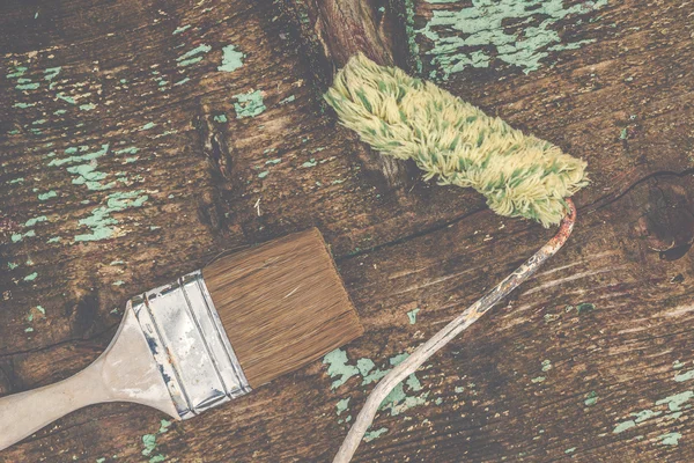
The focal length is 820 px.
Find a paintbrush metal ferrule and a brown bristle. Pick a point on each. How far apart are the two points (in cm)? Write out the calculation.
Paintbrush metal ferrule: pixel (190, 345), depth ≈ 38.9 cm
Brown bristle: pixel (281, 305), depth ≈ 39.3 cm
Gap in the image plane ≈ 4.7 cm
Depth gap = 39.3 − 38.9 = 0.4 cm
Distance = √(gap in the image plane² + depth gap²) = √(4.7² + 0.4²) = 4.7 cm
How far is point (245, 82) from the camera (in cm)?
41.2
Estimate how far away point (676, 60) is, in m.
0.416
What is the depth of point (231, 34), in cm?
41.0
